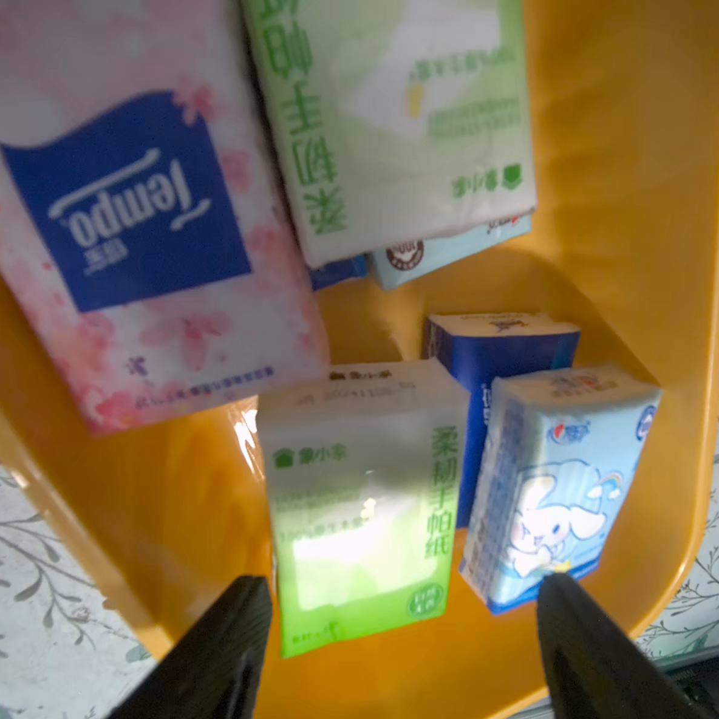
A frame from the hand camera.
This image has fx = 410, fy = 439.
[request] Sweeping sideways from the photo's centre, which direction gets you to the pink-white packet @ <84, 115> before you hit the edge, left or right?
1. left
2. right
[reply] 1.
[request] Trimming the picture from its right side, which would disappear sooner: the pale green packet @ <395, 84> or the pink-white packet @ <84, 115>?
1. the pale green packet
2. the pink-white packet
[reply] 1.
